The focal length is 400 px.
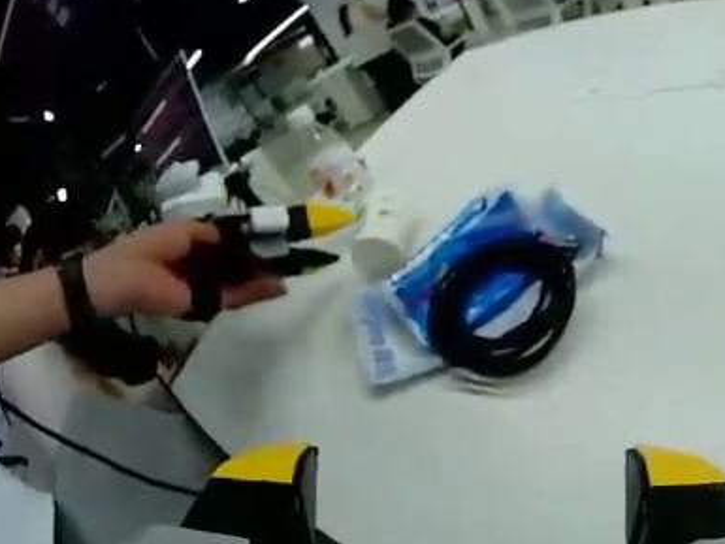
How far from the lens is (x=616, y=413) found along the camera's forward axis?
0.583 ft

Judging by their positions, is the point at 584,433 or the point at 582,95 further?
the point at 582,95

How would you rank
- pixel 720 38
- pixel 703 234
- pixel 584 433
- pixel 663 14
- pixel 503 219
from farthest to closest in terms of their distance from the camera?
1. pixel 663 14
2. pixel 720 38
3. pixel 503 219
4. pixel 703 234
5. pixel 584 433

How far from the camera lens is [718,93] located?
0.29 metres

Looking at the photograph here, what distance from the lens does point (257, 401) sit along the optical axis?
398 millimetres

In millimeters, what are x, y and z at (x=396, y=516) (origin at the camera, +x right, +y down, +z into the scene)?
(13, 154, 218)

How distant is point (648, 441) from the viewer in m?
0.15

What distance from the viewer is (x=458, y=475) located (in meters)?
0.21

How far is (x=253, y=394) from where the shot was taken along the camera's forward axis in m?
0.41

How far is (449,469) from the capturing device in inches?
8.75

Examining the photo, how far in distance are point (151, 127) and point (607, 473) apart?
0.94m

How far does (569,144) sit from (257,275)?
1.200 feet

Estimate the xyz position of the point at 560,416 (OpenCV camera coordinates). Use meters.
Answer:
(0.111, 0.087, 0.200)

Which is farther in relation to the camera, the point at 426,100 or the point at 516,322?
the point at 426,100

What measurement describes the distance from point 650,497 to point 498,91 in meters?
0.73

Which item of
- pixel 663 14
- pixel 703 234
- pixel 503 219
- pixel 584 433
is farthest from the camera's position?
pixel 663 14

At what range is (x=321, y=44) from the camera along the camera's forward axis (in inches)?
179.17

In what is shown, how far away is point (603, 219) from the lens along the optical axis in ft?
0.93

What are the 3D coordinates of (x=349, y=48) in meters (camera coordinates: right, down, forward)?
(-0.207, -1.905, 3.054)

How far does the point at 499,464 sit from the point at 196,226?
0.29 meters

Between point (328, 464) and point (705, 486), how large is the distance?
0.875 feet

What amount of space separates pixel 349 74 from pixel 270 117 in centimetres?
190.5
